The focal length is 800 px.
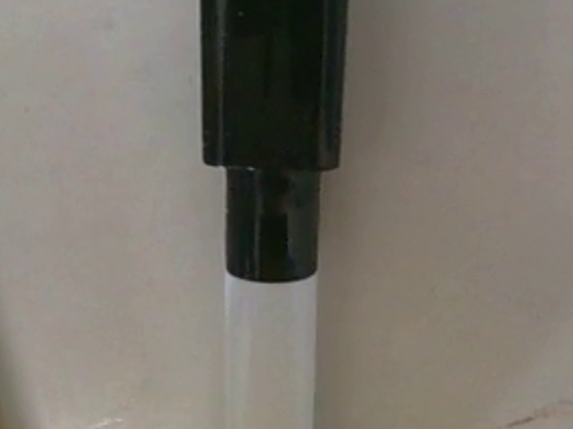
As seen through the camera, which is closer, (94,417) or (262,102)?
(262,102)

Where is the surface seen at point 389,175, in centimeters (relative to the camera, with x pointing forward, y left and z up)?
(8.0, -1.0, 0.4)

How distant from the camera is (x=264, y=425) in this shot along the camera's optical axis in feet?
0.264

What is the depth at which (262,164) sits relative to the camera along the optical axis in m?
0.072

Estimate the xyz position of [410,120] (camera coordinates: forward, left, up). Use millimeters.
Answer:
(79, -12, 9)

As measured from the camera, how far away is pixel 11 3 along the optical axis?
8.1cm

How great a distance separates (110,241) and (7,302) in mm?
15

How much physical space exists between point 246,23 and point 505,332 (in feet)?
0.135

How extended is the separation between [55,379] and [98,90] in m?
0.034

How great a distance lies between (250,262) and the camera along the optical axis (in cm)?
7.5

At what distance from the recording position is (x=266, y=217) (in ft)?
0.241

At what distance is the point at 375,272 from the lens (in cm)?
8.3

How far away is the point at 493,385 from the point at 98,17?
56mm

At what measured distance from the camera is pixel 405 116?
0.079 meters

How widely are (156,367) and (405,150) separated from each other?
36 mm

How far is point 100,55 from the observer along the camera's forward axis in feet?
0.265

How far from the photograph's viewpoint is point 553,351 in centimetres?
8.3

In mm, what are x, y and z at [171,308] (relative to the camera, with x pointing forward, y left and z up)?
(87, 13, -10)
